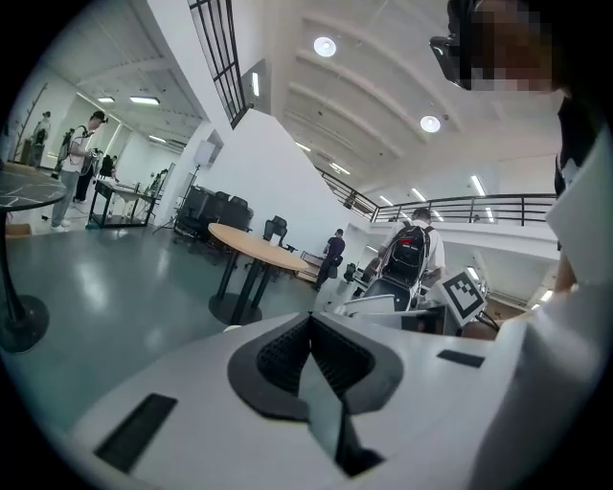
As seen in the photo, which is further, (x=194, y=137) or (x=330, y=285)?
(x=330, y=285)

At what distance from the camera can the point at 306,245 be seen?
12.022ft

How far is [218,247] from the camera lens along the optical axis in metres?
2.476

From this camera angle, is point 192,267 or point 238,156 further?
point 238,156

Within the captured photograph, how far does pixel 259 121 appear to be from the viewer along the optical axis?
2.991 metres

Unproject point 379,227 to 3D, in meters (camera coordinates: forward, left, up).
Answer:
(5.032, -2.718, 0.646)

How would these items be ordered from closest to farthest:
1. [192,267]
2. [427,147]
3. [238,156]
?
1. [192,267]
2. [238,156]
3. [427,147]

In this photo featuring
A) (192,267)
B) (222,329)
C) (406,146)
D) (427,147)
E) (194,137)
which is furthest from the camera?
(406,146)

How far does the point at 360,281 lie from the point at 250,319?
144.3 cm

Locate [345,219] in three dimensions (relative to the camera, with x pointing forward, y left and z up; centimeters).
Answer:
(390.4, -106.7, 69.5)

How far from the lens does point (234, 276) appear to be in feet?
6.655

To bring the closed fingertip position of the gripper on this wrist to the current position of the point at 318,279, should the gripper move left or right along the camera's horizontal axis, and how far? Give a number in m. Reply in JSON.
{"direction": "right", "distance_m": 0.282}

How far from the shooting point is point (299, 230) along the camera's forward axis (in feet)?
11.668

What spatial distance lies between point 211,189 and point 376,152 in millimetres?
6677

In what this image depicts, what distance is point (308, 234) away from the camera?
3650mm

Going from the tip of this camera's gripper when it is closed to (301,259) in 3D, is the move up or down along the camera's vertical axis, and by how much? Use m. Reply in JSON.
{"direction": "down", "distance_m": 0.110}

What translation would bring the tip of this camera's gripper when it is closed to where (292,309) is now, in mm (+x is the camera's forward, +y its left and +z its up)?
(1779, 205, -849)

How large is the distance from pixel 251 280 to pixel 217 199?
213.7 centimetres

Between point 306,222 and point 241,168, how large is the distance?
81.64 inches

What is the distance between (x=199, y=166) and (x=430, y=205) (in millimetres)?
5787

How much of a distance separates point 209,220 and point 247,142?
234.4 cm

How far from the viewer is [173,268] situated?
1.341 metres

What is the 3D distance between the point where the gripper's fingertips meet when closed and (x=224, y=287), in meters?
1.555

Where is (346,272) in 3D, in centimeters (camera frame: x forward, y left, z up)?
(627.7, -176.3, -124.7)

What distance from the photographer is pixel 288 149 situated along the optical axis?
3.241 m

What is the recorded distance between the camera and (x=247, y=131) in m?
2.976

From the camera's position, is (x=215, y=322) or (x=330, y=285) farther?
(x=330, y=285)
